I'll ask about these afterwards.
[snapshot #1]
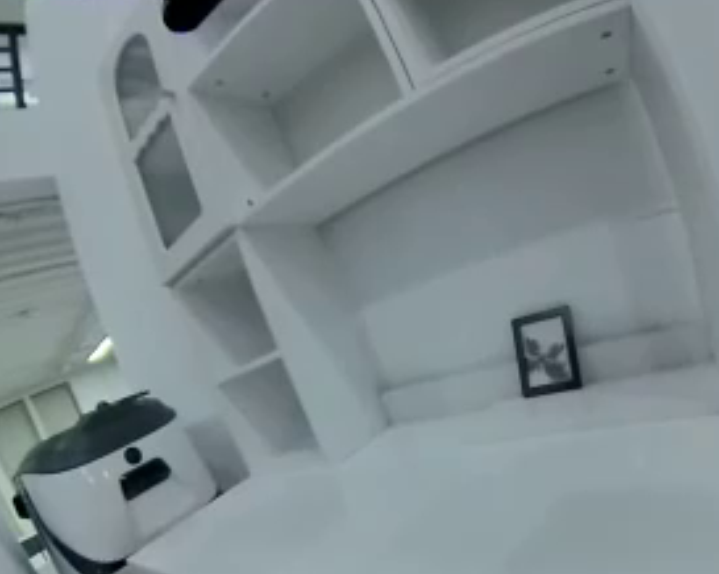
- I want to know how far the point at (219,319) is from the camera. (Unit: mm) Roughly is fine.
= 1024
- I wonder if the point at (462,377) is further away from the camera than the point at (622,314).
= yes
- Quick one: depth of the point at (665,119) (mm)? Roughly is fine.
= 506
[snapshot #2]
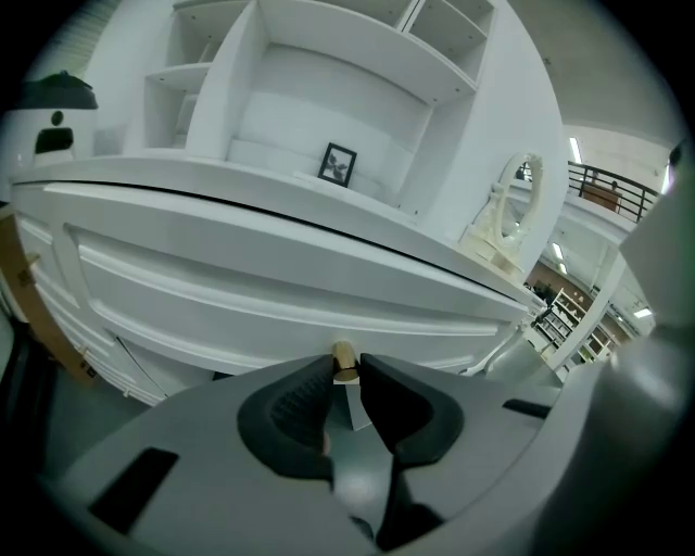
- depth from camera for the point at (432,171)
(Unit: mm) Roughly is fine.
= 487
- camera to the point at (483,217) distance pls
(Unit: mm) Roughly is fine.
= 784
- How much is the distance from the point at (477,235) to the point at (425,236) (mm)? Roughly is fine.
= 957
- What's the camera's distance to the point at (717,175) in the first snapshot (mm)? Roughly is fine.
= 384
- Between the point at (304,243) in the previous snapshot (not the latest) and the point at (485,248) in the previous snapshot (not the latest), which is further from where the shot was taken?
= point at (304,243) in the previous snapshot (not the latest)
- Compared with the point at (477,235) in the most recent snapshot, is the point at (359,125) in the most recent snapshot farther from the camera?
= no
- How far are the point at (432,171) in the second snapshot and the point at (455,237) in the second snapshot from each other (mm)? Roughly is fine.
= 511
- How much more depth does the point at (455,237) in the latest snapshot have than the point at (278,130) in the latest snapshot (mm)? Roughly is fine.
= 393
